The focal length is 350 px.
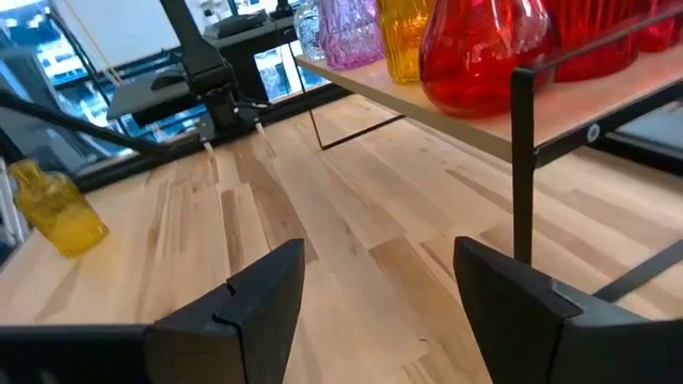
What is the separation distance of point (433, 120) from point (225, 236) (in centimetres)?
30.6

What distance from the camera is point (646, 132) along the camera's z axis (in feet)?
1.17

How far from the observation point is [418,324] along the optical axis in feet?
0.84

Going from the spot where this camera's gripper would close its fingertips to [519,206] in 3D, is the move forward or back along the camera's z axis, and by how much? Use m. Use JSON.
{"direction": "forward", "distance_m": 0.053}

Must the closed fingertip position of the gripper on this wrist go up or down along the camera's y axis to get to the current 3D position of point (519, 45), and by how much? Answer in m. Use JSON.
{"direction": "up", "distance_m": 0.087}

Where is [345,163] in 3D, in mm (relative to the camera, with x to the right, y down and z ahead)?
(-6, -43, 499)

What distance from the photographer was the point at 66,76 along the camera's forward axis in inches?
111.82

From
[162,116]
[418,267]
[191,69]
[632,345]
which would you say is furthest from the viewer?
[162,116]

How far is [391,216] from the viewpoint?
371mm

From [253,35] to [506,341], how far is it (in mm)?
1127

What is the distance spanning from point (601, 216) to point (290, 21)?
104.7cm

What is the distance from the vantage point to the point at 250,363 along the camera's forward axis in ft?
0.21

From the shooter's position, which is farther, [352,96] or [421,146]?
[352,96]

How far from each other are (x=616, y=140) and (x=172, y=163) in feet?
2.32

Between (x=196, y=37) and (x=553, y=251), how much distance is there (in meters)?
0.64

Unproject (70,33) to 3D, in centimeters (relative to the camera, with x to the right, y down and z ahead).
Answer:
(-220.1, -126.4, 270.8)

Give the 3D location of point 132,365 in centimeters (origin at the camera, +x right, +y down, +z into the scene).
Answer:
(-2.3, 1.8, 3.6)

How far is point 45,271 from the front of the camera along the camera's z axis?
448mm

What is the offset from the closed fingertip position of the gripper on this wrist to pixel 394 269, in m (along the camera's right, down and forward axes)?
(0.029, 0.049, 0.197)

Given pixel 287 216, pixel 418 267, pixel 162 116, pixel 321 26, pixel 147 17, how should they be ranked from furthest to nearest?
pixel 147 17, pixel 162 116, pixel 287 216, pixel 321 26, pixel 418 267

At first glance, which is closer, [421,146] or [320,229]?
[320,229]

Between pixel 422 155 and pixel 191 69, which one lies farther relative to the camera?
pixel 191 69

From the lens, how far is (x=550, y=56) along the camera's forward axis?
0.14m

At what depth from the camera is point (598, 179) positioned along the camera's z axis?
1.114 feet

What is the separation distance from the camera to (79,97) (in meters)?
2.91

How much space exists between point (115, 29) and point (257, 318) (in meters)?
3.54

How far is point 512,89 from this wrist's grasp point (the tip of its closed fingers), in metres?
0.09
